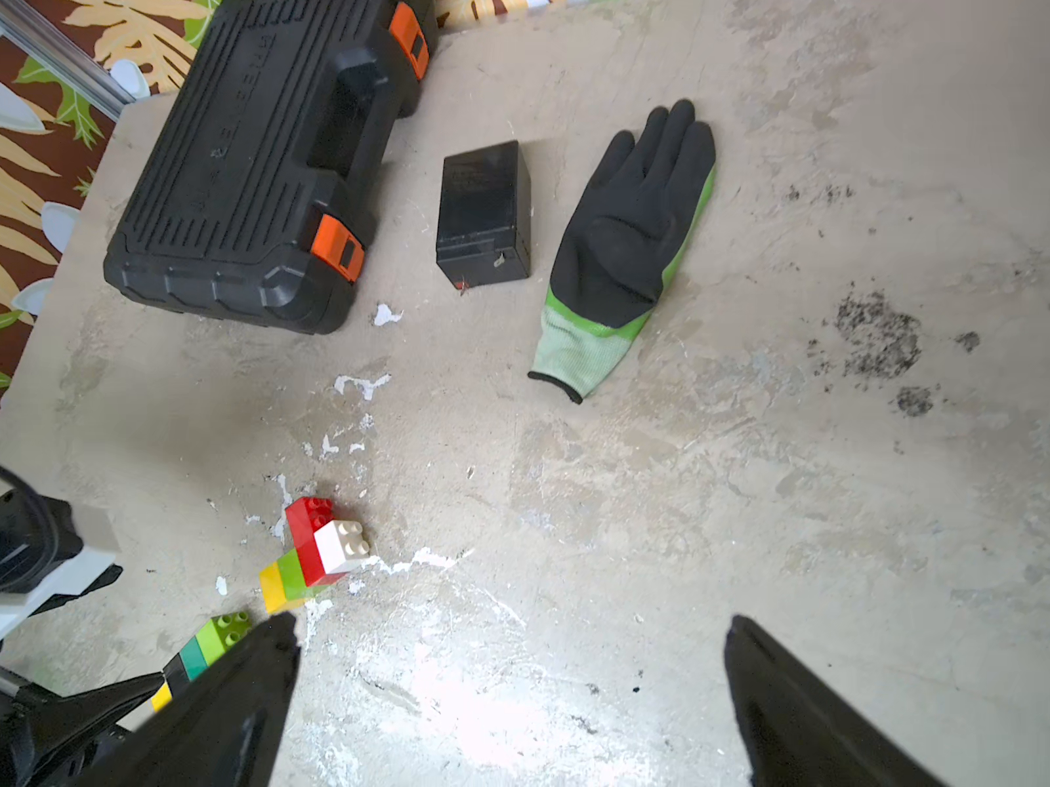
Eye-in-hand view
The actual length of the black-and-green glove is close to 24.1 cm.
The black-and-green glove has a width of 9.5 cm.
The small black box at pixel column 484, row 206 and the black case at pixel column 300, row 83 sit about 24.0 cm from each other.
